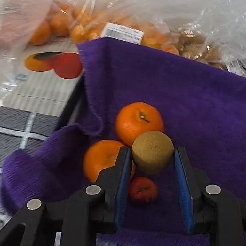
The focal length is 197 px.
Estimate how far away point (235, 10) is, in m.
0.291
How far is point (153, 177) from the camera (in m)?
0.161
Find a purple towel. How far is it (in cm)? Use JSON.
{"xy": [219, 111], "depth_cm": 24.3}
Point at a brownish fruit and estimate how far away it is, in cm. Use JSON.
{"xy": [152, 151], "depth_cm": 11.1}
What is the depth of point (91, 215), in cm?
6.5
